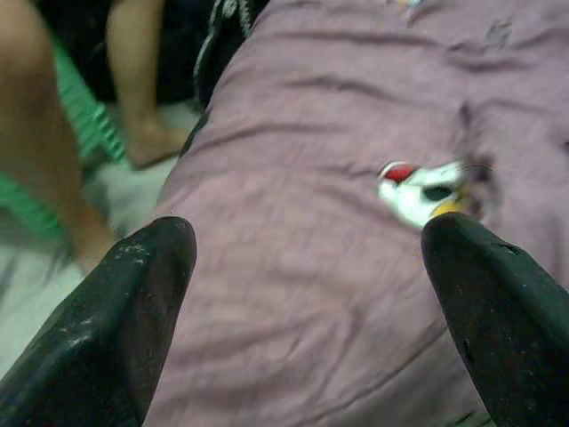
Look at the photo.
**Question:** Quick check: how far is the surface at column 148, row 303 from the surface at column 47, row 286, in m? A rough figure will do. Digits only.
**Answer:** 0.84

**Question:** Could you tell me how far apart the surface at column 116, row 41 and the surface at column 350, row 188 really are, in m? A rough figure will do. Digits only.
**Answer:** 0.78

**Question:** Find the depth of the surface at column 350, row 188. Give it in m. A rough figure will do. Digits only.
**Answer:** 0.26

**Question:** What's the distance from my viewpoint to the surface at column 116, row 41, in m? A rough figure will do. Digits only.
**Answer:** 0.80

